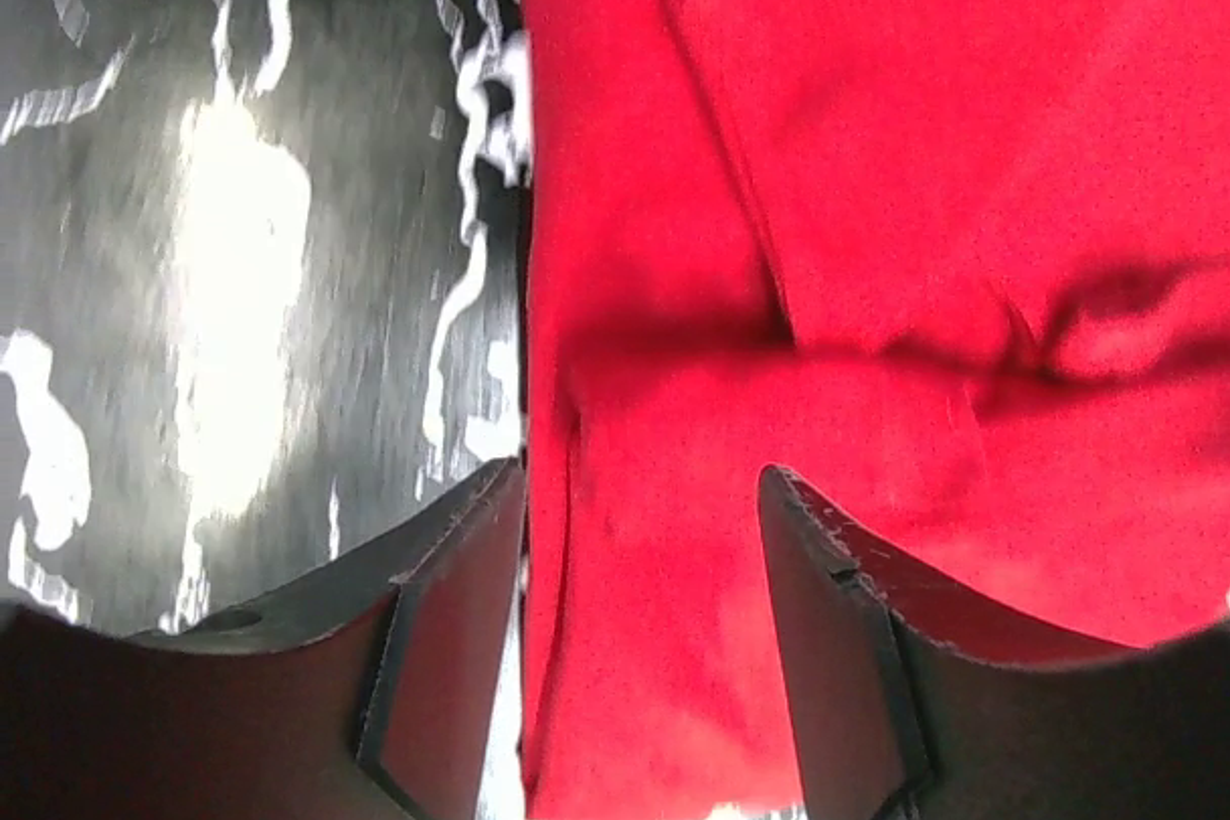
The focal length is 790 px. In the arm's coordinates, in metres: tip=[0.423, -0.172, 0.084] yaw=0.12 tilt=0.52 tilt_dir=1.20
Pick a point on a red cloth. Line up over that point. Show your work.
Red cloth: pixel (915, 175)
Where the gripper would land: (591, 385)
Gap right in the picture ≈ 0.077 m
Gap up in the picture ≈ 0.049 m
Picture right, in the arm's axes = (cos(yaw), sin(yaw)) = (cos(0.12), sin(0.12)) = (0.993, 0.120)
Picture up, in the arm's axes = (-sin(yaw), cos(yaw)) = (-0.120, 0.993)
Move = gap right · picture right + gap up · picture up = 0.077 · (0.993, 0.120) + 0.049 · (-0.120, 0.993) = (0.071, 0.058) m
Target = tip + move = (0.423, -0.172) + (0.071, 0.058) = (0.494, -0.114) m
Distance to move = √(0.071² + 0.058²) = 0.092 m
Already lined up (within 0.02 m)? 0.092 ≥ 0.02, so no
